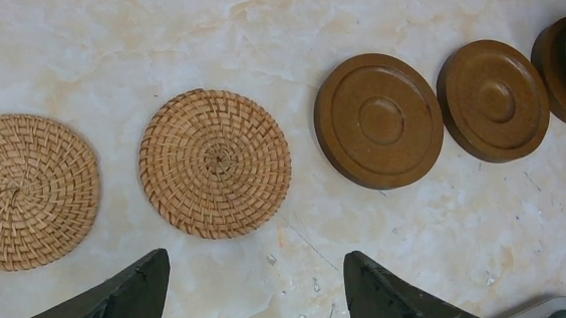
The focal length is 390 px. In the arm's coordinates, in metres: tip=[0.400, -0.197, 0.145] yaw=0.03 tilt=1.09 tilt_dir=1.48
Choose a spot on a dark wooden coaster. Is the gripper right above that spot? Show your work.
Dark wooden coaster: at (548, 50)
Spot straight below the gripper: (219, 275)
Offset right in the picture ≈ 0.299 m
Offset up in the picture ≈ 0.206 m
Picture right, in the arm's axes = (cos(yaw), sin(yaw)) = (cos(0.03), sin(0.03)) = (1.000, 0.030)
Picture up, in the arm's axes = (-sin(yaw), cos(yaw)) = (-0.030, 1.000)
Move = offset right × picture right + offset up × picture up = 0.299 × (1.000, 0.030) + 0.206 × (-0.030, 1.000) = (0.293, 0.215) m
Target = tip + move = (0.400, -0.197) + (0.293, 0.215) = (0.693, 0.018) m
Length of the move = √(0.293² + 0.215²) = 0.363 m
Lined up (within 0.02 m)? 0.363 ≥ 0.02, so no
